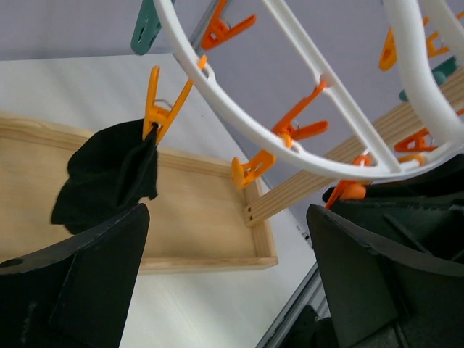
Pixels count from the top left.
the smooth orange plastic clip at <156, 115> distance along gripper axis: 0.086 m
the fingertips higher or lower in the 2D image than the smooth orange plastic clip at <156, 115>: Lower
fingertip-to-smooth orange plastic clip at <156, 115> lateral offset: Left: 0.055 m
